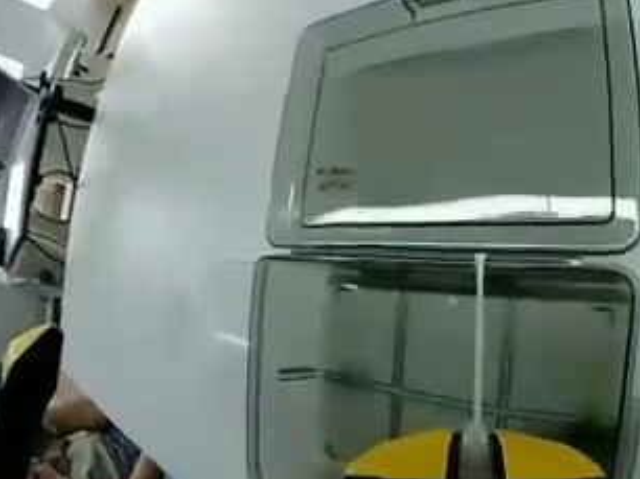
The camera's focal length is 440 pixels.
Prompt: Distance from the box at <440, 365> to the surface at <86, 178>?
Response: roughly 65.9 centimeters

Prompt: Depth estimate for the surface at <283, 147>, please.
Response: roughly 21.8 centimeters

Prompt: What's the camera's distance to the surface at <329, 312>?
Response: roughly 23.3 centimeters

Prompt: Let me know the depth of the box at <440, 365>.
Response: roughly 18.5 centimeters

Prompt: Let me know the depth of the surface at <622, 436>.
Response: roughly 9.4 centimeters

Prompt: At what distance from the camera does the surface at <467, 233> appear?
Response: roughly 15.4 centimeters

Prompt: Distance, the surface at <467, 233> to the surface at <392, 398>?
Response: roughly 9.3 centimeters

